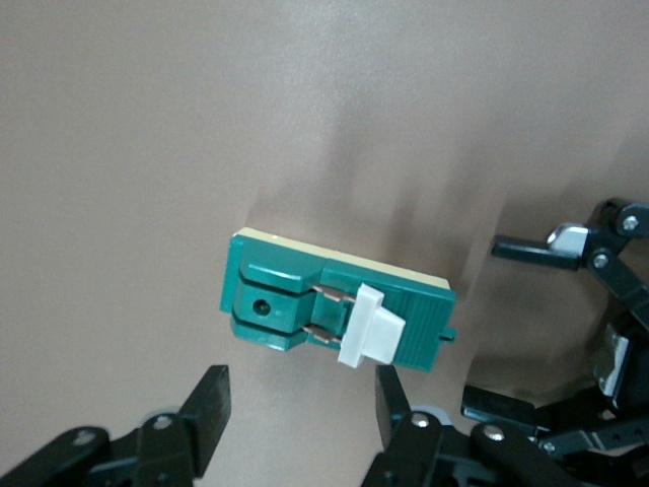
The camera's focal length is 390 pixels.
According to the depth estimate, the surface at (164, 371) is 25.5 centimetres from the camera.
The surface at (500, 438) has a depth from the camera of 10.1 centimetres.
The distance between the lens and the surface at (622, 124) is 18.1 centimetres.
